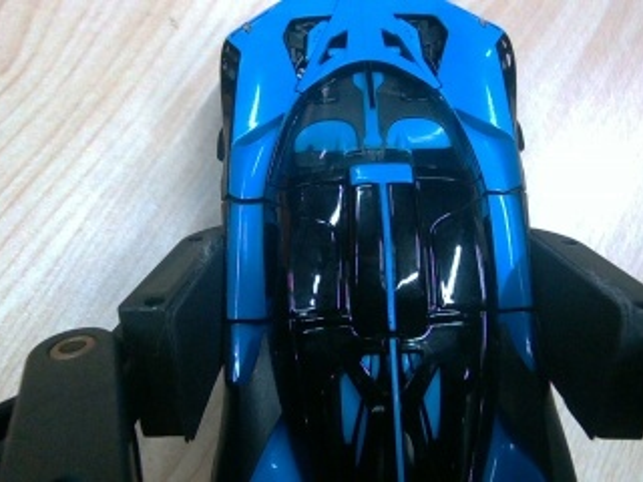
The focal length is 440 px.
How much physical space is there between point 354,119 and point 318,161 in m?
0.01

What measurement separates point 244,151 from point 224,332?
36 millimetres

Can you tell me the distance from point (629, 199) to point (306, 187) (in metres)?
0.10

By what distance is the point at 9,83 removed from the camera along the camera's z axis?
0.431 feet

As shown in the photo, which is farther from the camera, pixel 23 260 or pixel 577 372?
pixel 23 260

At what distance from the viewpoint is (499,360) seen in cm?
7.5

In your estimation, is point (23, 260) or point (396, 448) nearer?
point (396, 448)

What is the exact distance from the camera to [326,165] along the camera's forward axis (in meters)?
0.08

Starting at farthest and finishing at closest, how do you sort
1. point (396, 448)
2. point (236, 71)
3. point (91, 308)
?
point (91, 308)
point (236, 71)
point (396, 448)

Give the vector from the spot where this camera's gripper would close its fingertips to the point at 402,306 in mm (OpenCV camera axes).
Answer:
(0, 3, -41)

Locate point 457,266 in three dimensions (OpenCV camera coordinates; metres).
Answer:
(0.024, 0.004, 0.076)

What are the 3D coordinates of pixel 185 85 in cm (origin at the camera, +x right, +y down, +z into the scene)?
(-4.0, -4.6, 13.1)

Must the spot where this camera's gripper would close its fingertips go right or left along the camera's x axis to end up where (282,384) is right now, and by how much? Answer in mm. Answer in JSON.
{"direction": "left", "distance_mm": 20}

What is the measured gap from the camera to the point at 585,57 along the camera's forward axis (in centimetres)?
13.0

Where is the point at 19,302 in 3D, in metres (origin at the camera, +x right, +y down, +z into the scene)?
(-0.082, 0.017, 0.120)

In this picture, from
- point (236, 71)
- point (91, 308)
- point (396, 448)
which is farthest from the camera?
point (91, 308)

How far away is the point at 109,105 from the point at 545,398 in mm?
134

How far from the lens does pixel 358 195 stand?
0.08 m

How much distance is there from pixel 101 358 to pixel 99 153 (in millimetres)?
85

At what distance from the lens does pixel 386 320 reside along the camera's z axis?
0.07 m

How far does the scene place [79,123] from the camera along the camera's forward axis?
129mm

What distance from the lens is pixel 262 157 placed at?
8.7 centimetres

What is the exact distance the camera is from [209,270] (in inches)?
3.10

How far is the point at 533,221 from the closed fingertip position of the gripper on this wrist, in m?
0.05

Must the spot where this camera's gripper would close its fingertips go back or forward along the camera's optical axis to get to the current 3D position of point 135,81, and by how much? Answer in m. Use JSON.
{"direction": "forward", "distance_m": 0.018}

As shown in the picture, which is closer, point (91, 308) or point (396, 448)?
point (396, 448)

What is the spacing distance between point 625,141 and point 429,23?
0.253 feet
